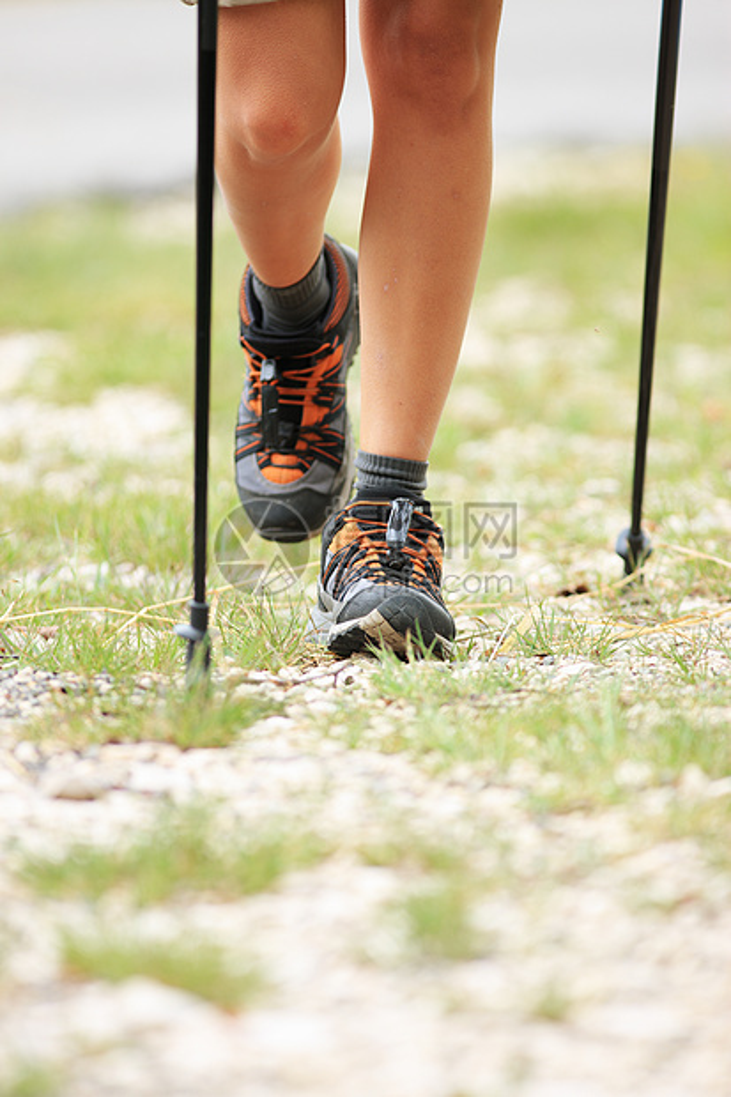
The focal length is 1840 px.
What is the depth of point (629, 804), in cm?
114.1
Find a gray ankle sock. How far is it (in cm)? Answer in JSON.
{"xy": [294, 299], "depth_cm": 153.2}
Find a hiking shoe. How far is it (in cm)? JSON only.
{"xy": [296, 411], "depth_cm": 154.1}
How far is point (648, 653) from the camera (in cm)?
139.3
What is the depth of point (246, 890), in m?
1.09
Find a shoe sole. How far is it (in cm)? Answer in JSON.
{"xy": [379, 632], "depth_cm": 134.4}
